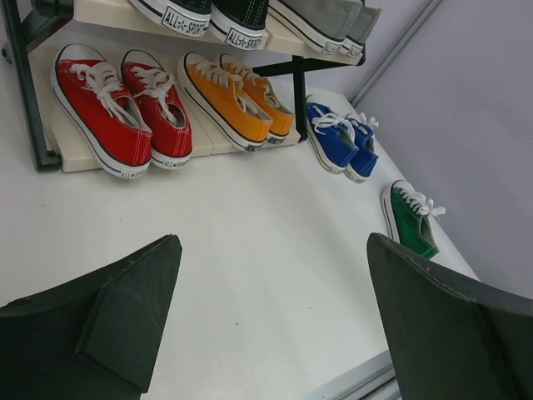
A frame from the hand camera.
Q: From the camera's viewpoint, on which side of the black shoe at (237, 20) is the grey shoe at (321, 22) located: right or left?
A: right
Q: If a tape measure were stretched from the black shoe at (237, 20) to the grey shoe at (321, 22), which way would it unroll in the image, left or right?
A: right
